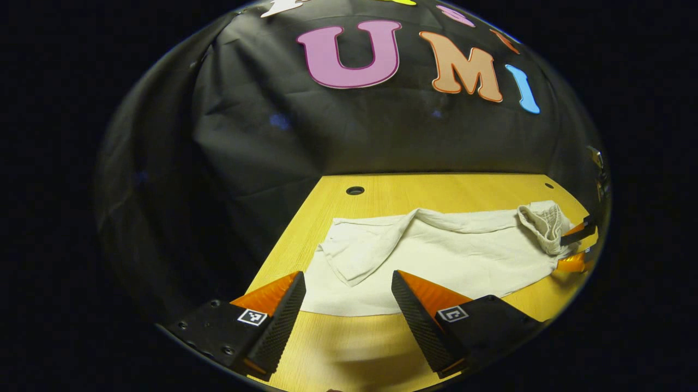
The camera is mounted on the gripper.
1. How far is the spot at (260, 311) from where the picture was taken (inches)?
2.8 inches
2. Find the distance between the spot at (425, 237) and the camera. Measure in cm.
27.6 centimeters
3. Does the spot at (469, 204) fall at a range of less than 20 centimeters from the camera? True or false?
false
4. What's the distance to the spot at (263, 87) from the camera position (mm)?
389 millimeters
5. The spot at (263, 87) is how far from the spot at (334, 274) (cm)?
60.0 centimeters
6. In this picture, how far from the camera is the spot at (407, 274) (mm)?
127 millimeters
